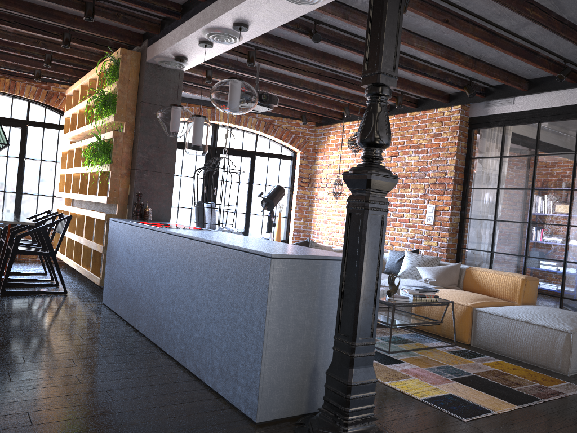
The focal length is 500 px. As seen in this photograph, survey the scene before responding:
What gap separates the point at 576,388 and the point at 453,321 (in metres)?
1.09

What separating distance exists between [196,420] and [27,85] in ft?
21.6

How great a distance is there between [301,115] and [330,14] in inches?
168

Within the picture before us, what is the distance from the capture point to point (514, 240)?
5677mm

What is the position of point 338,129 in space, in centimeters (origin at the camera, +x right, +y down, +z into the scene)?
(82, -146, 808)

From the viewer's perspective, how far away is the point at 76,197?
6150 millimetres

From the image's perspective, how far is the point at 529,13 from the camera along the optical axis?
3.56m

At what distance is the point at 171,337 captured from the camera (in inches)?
133

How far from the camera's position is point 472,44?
14.9ft

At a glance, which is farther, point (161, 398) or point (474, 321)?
point (474, 321)

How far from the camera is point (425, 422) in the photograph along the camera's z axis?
8.76 ft

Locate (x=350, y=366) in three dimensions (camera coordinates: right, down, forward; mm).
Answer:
(287, 683, 2323)

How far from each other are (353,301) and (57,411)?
1.50 metres

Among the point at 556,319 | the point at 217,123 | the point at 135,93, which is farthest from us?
the point at 217,123

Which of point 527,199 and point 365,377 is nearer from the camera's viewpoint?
point 365,377

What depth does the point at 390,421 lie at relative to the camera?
2640mm

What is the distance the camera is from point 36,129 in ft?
133

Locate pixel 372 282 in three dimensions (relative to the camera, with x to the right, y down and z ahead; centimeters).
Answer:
(40, 30, 236)

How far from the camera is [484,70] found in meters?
4.96

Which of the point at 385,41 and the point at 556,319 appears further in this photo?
the point at 556,319

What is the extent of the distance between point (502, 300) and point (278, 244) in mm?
2890

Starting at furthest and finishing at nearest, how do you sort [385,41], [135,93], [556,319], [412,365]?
[135,93] > [556,319] > [412,365] > [385,41]

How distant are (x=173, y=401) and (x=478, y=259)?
4.49 m
